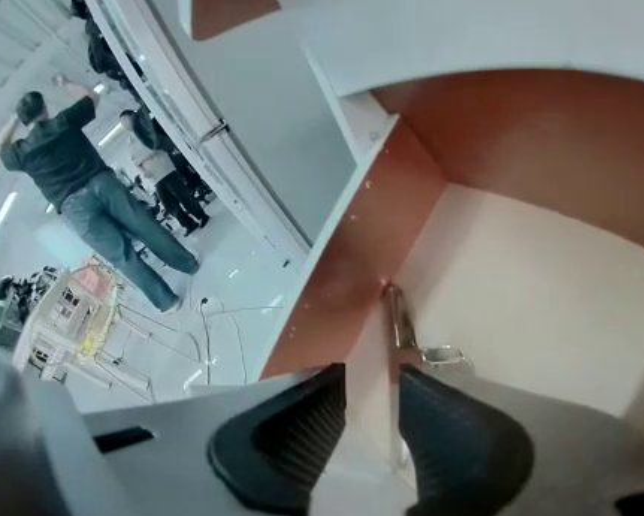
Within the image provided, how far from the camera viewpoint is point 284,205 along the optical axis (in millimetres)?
579

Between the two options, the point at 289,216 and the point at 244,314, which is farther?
the point at 244,314

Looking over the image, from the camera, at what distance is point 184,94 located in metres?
0.366

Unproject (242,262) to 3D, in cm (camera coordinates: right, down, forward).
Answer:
(-54.0, 3.0, 154.6)

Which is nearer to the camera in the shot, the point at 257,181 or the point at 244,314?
the point at 257,181

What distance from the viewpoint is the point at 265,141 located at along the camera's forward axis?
0.490m

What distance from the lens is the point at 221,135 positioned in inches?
17.27

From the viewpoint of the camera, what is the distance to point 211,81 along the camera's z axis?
383 millimetres

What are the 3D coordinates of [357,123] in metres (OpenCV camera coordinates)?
(0.025, -0.106, 0.161)

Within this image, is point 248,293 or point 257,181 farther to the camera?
point 248,293

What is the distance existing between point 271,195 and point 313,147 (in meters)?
0.162

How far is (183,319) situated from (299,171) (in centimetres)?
143.2

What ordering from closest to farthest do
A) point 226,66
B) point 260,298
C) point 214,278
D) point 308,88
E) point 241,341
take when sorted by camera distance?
point 226,66 < point 308,88 < point 241,341 < point 260,298 < point 214,278

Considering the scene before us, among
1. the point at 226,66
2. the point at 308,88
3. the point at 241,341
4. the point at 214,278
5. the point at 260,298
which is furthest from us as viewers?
the point at 214,278

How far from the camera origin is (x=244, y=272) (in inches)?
57.31

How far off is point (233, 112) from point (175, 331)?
1.511 m

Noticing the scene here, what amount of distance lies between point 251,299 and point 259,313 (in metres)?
0.124

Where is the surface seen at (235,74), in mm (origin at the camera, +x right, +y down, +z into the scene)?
(-198, -378, 397)

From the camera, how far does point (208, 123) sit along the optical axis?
0.413 m

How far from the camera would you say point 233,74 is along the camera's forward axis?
0.396 metres

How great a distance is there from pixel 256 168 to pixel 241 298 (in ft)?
3.174

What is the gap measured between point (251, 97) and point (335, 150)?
0.250 metres

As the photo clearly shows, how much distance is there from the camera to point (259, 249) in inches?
61.13
